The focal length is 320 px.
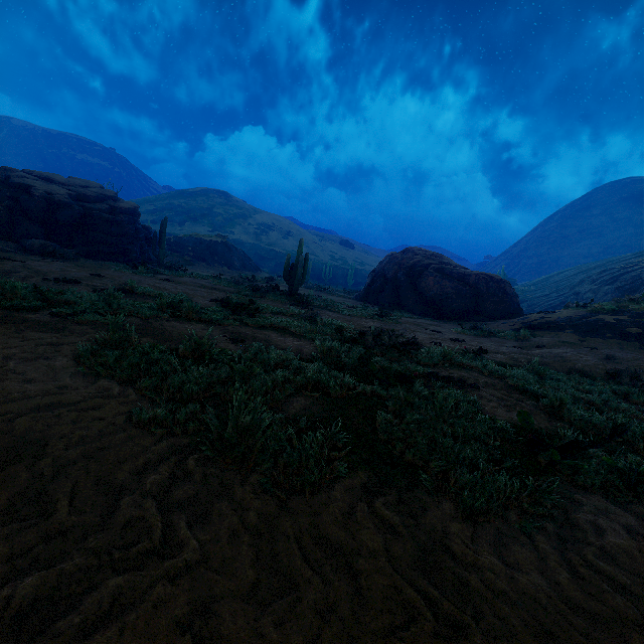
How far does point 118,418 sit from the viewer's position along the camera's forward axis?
107 inches

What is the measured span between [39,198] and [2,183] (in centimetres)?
326

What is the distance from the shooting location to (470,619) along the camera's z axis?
5.04ft

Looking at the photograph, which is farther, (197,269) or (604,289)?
(604,289)

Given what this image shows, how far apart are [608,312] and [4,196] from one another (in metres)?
30.6

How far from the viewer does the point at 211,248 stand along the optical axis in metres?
34.7

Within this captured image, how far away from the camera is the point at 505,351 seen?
35.6ft

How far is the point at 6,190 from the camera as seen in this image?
1703 centimetres

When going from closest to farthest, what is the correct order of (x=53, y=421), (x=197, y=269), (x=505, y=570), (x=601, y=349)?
(x=505, y=570), (x=53, y=421), (x=601, y=349), (x=197, y=269)

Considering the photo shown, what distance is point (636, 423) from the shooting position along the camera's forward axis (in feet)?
15.9

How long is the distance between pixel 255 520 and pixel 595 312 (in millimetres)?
19164

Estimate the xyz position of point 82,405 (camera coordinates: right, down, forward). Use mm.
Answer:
(-2117, 732, 2840)

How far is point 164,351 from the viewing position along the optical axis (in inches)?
180

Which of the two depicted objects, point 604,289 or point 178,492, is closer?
point 178,492

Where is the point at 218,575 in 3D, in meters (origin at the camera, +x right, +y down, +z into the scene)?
(-0.50, 1.23, 1.57)

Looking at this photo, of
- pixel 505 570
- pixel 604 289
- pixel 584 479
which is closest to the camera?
pixel 505 570

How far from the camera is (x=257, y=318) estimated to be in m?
8.62

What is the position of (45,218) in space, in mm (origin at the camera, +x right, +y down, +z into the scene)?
(-14650, -5470, 17078)

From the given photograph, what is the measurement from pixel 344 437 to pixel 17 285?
702 cm

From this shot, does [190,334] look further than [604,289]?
No

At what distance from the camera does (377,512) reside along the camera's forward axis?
219cm

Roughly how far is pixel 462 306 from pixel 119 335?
1839 centimetres

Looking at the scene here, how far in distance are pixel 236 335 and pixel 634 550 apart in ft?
19.6
